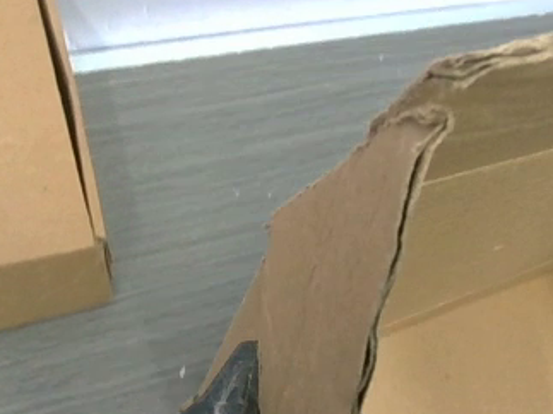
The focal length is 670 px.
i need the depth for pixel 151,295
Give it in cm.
38.9 centimetres
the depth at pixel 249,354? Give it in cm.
13.3 centimetres
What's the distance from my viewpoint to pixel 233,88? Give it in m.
0.465 metres
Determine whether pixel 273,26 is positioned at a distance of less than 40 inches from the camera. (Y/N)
Y
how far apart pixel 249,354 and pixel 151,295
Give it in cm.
26.5 centimetres
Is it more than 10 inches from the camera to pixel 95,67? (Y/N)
Y
